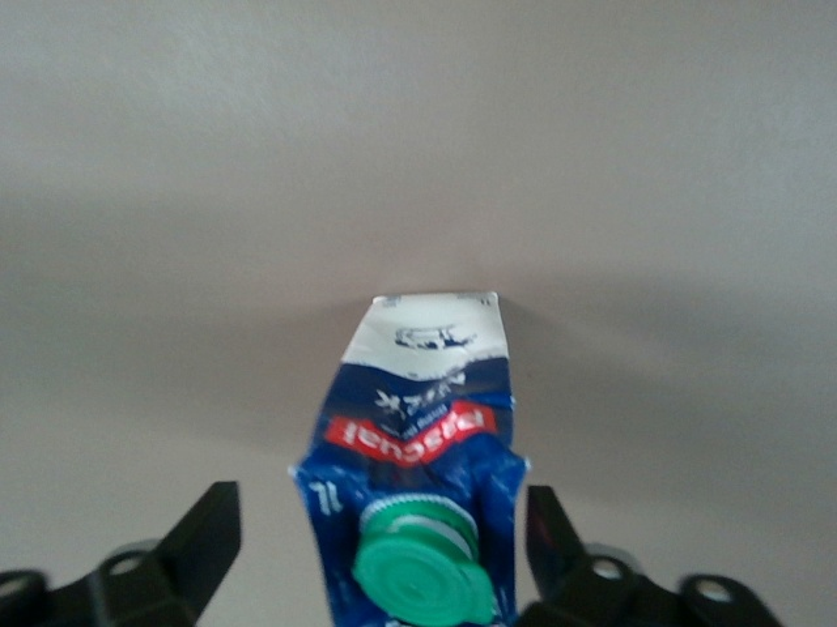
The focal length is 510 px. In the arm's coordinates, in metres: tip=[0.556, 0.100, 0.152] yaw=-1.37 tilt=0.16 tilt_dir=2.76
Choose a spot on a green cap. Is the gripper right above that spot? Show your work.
Green cap: pixel (419, 576)
Going straight down, the gripper lands at: (388, 499)
Gap right in the picture: about 0.014 m
Gap up in the picture: about 0.009 m (measured in the arm's xy plane; from this camera angle, the point appears below the landing spot)
Picture right, in the arm's axes = (cos(yaw), sin(yaw)) = (cos(-1.37), sin(-1.37)) = (0.199, -0.980)
Picture up, in the arm's axes = (-sin(yaw), cos(yaw)) = (0.980, 0.199)
Move = gap right * picture right + gap up * picture up = 0.014 * (0.199, -0.980) + 0.009 * (0.980, 0.199) = (0.012, -0.012) m
New position = tip + move = (0.556, 0.100) + (0.012, -0.012) = (0.568, 0.088) m
Distance to move = sqrt(0.012^2 + (-0.012)^2) = 0.017 m
Lined up (within 0.02 m)? 0.017 < 0.02, so yes
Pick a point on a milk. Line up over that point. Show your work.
Milk: pixel (419, 444)
Going straight down, the gripper lands at: (388, 499)
Gap right in the picture: about 0.011 m
Gap up in the picture: about 0.026 m
Picture right, in the arm's axes = (cos(yaw), sin(yaw)) = (cos(-1.37), sin(-1.37)) = (0.199, -0.980)
Picture up, in the arm's axes = (-sin(yaw), cos(yaw)) = (0.980, 0.199)
Move = gap right * picture right + gap up * picture up = 0.011 * (0.199, -0.980) + 0.026 * (0.980, 0.199) = (0.028, -0.006) m
New position = tip + move = (0.556, 0.100) + (0.028, -0.006) = (0.584, 0.094) m
Distance to move = sqrt(0.028^2 + (-0.006)^2) = 0.029 m
Lined up before moving (within 0.02 m)? 0.029 >= 0.02, so no
